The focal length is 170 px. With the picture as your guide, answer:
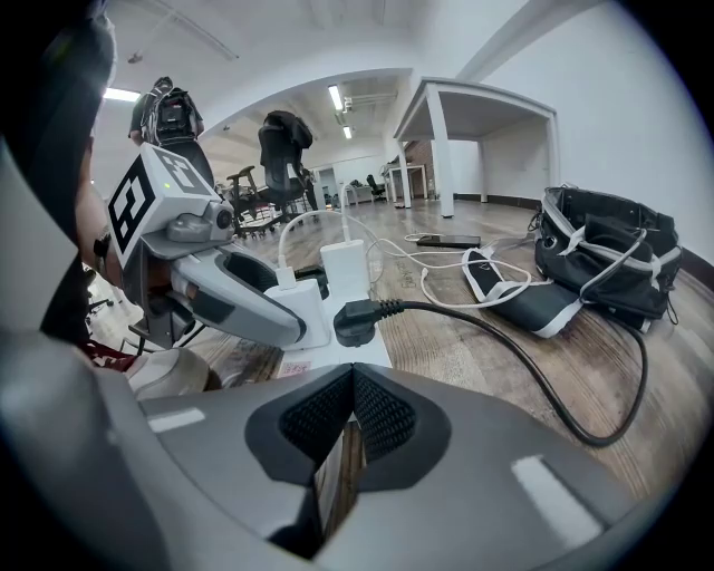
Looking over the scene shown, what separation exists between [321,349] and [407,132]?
5.719 feet

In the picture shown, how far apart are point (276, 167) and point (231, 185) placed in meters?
0.686

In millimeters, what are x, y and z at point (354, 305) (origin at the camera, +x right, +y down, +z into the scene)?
(-2, 19, 139)

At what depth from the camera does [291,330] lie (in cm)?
11.0

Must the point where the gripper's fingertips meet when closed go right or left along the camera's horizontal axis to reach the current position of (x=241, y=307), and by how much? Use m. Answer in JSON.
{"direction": "left", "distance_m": 0.062}

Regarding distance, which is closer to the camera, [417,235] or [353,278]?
[353,278]

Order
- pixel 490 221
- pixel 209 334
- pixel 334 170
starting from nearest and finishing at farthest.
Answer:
pixel 209 334 < pixel 490 221 < pixel 334 170

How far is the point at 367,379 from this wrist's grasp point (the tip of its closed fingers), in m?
0.023

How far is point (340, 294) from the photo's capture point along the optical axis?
20.7 cm

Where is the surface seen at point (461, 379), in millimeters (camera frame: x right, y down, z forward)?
(86, 80, 112)

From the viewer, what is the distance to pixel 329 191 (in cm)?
505.4

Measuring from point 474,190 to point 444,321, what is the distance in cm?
229.8

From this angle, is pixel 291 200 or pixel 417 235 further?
pixel 291 200

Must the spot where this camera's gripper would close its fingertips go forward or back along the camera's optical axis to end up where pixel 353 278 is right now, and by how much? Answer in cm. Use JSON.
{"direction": "forward", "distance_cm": 9.4}

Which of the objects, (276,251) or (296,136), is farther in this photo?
(296,136)

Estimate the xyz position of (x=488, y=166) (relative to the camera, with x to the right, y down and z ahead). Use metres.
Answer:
(1.395, -1.217, 1.292)

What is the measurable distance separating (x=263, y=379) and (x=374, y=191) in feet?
18.981

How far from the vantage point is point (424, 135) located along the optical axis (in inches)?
47.35

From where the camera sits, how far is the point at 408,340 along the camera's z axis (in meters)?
0.163

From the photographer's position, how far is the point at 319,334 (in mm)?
135

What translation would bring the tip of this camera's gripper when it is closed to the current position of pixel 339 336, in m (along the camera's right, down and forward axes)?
(-0.006, -0.008, 0.027)

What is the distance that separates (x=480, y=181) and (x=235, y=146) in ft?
20.561

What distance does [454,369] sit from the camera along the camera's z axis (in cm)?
12.3

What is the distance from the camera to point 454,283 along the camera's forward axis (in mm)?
241

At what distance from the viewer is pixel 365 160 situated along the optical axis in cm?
475.9

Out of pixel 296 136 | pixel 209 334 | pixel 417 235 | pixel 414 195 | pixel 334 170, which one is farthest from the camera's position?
pixel 334 170

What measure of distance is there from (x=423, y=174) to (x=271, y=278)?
3.953m
